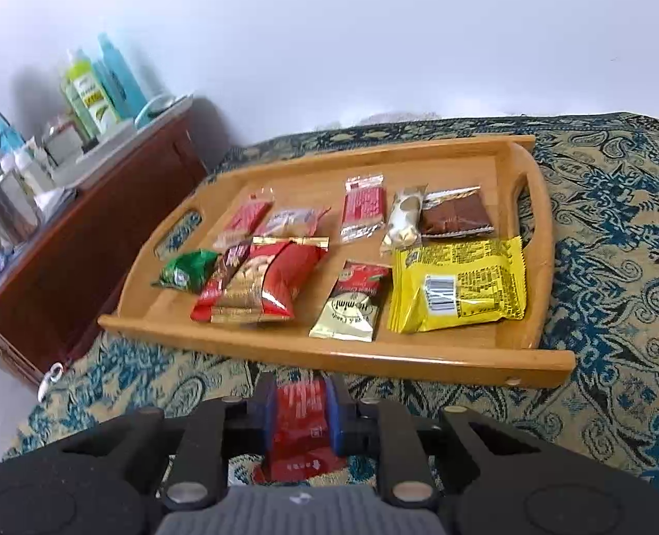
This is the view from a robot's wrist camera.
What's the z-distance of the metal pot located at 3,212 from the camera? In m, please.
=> 0.367 meters.
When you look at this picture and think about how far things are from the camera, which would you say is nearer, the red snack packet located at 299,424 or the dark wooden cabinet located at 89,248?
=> The red snack packet is the nearer one.
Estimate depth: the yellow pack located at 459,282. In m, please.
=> 0.218 meters from the camera.
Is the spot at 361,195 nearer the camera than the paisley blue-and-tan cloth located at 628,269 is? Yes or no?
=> No
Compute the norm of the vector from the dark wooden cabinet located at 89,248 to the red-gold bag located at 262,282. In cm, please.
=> I get 34.6 centimeters.
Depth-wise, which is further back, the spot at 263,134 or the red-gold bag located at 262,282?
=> My answer is the spot at 263,134.
